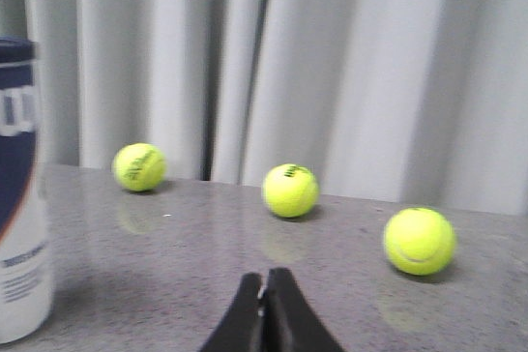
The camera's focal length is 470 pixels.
Question: Set the gripper width for the tennis ball seen at (420, 238): how wide is it, in millimeters?
Answer: 66

Question: Camera-to-tennis ball seen at (420, 238) range, in millimeters?
Answer: 446

Question: Estimate the true distance between the can seen at (5, 269) and the tennis ball seen at (420, 238). In millimeters, please.
Answer: 342

